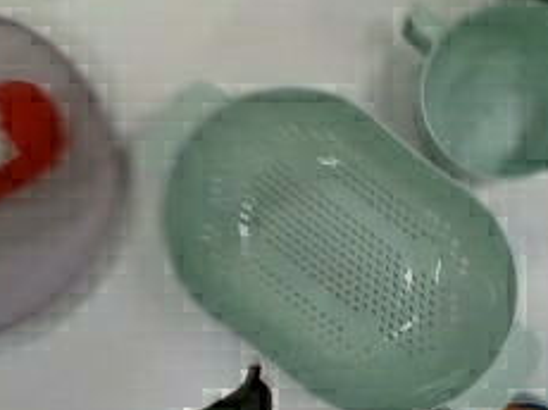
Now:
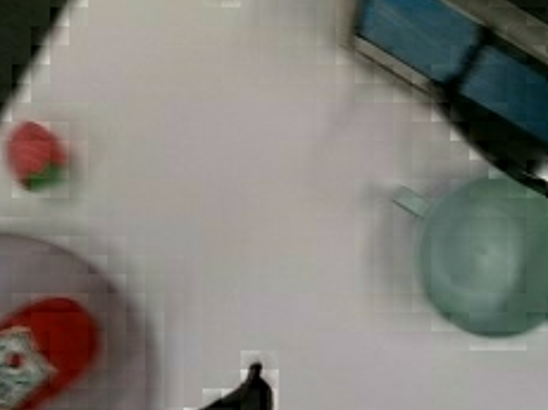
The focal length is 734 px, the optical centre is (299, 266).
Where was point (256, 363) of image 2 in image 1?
out of view
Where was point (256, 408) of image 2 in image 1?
on the gripper
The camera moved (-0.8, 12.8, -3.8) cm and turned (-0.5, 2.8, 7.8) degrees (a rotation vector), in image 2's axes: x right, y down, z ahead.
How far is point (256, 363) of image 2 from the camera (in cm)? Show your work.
Same point in image 1: out of view, so can't triangulate
Depth by eye ≈ 59.4 cm
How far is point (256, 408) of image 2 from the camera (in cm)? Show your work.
Same point in image 1: it moves with the camera, so can't triangulate
Depth by eye ≈ 13.7 cm
